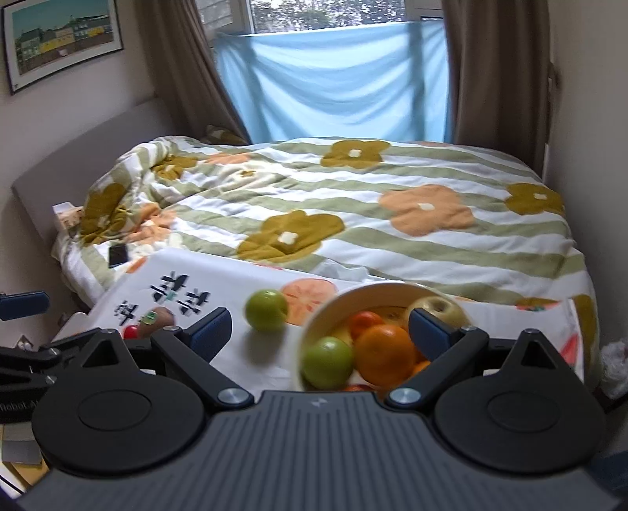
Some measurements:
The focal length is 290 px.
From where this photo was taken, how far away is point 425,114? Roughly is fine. Around 138 centimetres.
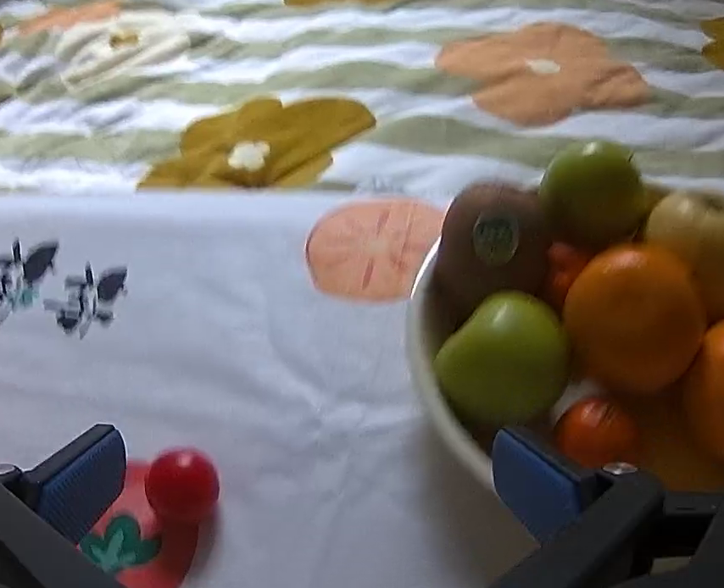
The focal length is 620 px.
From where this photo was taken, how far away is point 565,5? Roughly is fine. Around 92 centimetres.
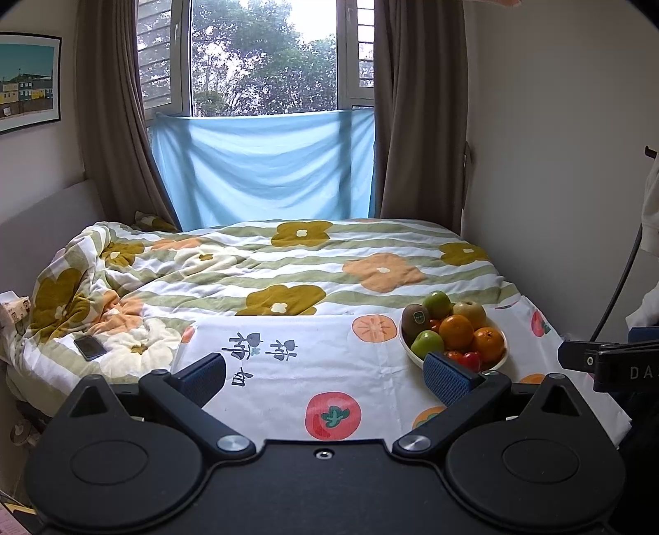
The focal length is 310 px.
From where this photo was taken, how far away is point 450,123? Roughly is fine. Around 141 centimetres.
